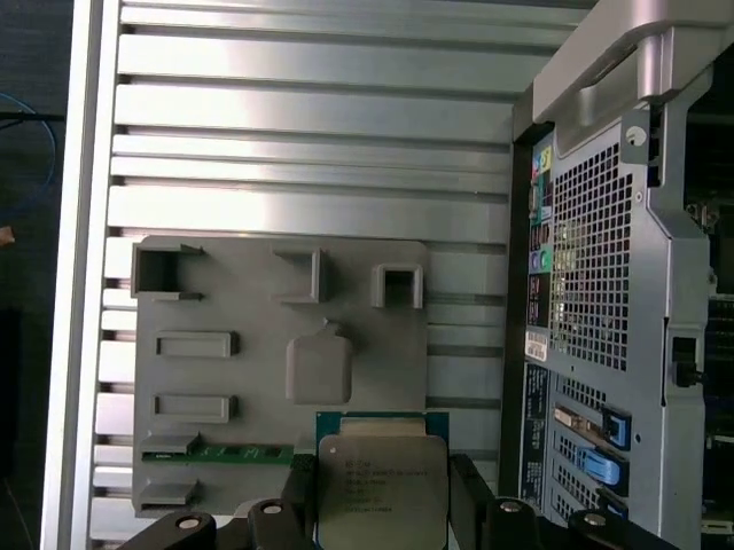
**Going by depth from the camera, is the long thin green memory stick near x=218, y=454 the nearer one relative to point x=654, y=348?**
Nope.

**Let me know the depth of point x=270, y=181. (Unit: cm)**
34.8 centimetres.

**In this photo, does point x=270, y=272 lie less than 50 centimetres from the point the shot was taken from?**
Yep.

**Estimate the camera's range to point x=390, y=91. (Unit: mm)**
351 millimetres.

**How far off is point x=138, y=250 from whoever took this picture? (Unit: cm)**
30.2 centimetres.

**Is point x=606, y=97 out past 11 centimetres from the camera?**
Yep.

